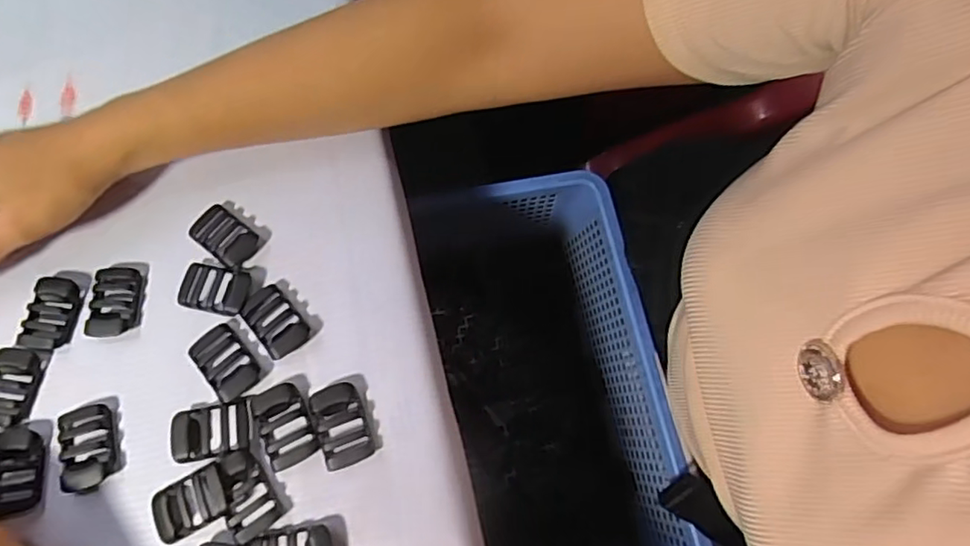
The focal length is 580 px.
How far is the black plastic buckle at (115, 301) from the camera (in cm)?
31.8
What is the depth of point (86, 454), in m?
0.287
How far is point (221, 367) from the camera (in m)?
0.301
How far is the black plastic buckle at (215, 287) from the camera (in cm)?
31.9
